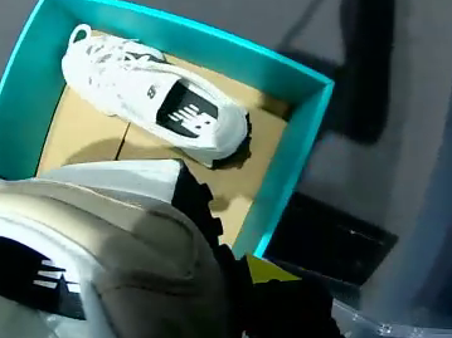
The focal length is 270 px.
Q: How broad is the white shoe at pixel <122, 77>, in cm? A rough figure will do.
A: 7 centimetres.
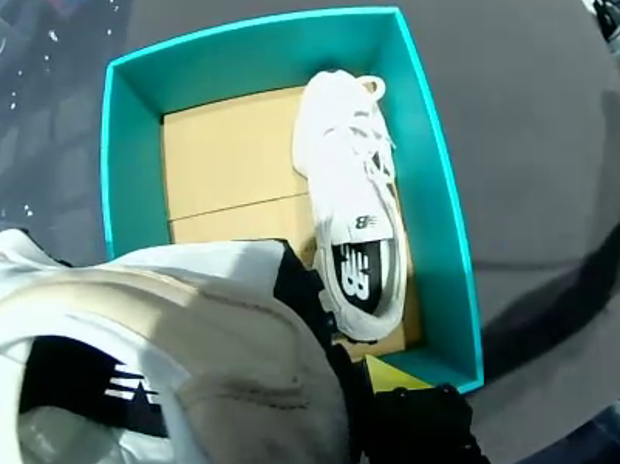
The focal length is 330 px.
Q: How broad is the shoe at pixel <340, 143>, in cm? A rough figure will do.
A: 8 centimetres.
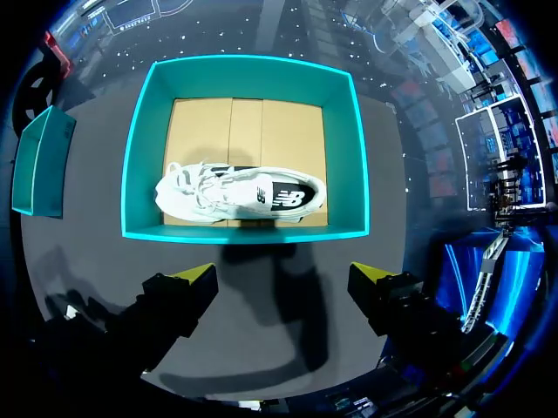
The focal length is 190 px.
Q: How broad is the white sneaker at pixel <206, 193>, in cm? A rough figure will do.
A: 8 centimetres.
